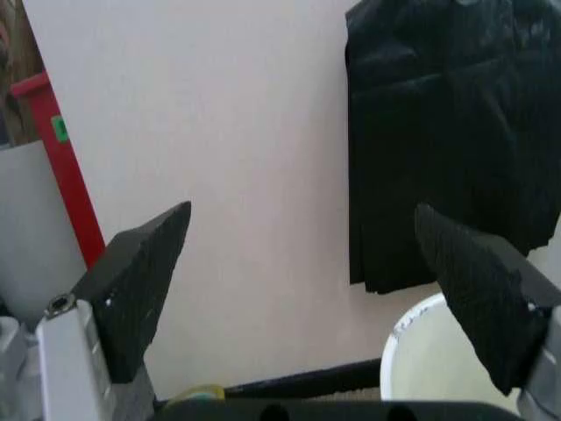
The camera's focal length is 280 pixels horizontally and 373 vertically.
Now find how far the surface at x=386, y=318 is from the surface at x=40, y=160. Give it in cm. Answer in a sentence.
I'd say 83.5 centimetres.

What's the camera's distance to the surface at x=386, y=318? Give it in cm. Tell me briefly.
Approximately 56.1 centimetres.

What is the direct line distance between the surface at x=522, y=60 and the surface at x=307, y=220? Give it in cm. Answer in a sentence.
The distance is about 34.9 centimetres.

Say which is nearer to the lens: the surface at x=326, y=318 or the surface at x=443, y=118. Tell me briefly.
The surface at x=443, y=118, I think.

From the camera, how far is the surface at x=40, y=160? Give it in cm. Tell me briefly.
About 67.8 centimetres.

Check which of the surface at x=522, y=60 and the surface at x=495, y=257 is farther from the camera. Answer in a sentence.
The surface at x=522, y=60 is the farther one.

